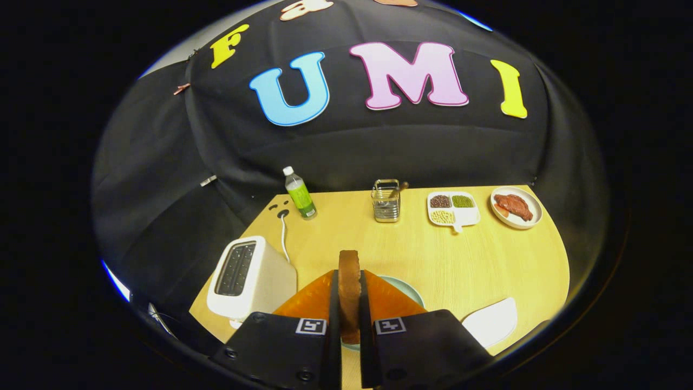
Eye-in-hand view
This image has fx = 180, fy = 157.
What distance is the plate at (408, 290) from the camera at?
30.4 centimetres
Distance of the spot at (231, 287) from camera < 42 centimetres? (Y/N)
Y
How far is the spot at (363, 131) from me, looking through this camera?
56.8 centimetres
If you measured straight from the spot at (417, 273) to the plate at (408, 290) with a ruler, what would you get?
6.1 centimetres
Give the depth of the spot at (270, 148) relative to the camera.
68.7 centimetres
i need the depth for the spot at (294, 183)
54.4 centimetres
